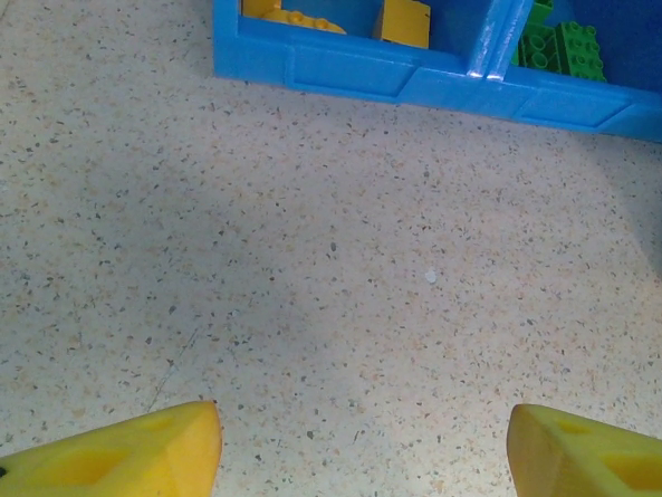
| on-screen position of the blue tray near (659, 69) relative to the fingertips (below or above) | above |
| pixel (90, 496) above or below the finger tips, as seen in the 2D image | below |
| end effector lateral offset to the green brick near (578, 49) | right by 17 centimeters |
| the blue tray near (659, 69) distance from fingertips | 33 centimeters |
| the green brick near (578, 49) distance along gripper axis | 31 centimeters |
